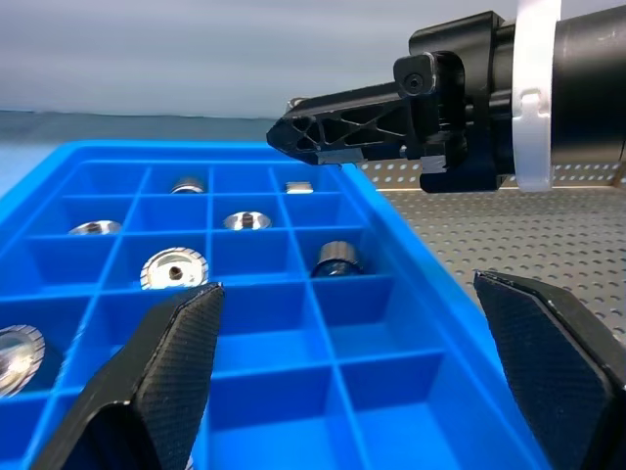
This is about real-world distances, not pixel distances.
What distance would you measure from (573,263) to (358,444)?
300 mm

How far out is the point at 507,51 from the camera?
0.399 ft

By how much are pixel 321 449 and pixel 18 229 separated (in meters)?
0.193

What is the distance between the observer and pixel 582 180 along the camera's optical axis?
49.6cm

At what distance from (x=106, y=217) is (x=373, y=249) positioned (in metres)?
0.181

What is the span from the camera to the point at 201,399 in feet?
0.277

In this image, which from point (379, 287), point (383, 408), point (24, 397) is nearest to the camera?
point (24, 397)

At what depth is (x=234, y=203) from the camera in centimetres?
27.3

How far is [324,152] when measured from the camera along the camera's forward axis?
16.8 centimetres

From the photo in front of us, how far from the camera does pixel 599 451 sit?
61 mm

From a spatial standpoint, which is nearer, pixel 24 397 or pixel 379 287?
pixel 24 397

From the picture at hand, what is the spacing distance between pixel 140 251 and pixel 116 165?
10.7cm

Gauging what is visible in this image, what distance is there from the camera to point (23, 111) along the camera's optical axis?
0.523m

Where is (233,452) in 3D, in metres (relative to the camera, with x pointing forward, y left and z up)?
(0.157, 0.033, -0.088)

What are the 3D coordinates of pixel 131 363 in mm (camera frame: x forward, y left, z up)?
(65, 31, -22)

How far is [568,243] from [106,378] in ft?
1.350

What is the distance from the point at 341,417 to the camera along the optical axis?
14.6cm

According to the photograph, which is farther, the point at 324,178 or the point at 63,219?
the point at 324,178

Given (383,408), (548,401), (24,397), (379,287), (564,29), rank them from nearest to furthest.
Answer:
(548,401) → (564,29) → (24,397) → (383,408) → (379,287)

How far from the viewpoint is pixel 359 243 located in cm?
25.2

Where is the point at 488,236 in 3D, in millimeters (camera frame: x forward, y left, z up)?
(359, -164, 1)

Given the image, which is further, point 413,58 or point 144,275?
point 144,275
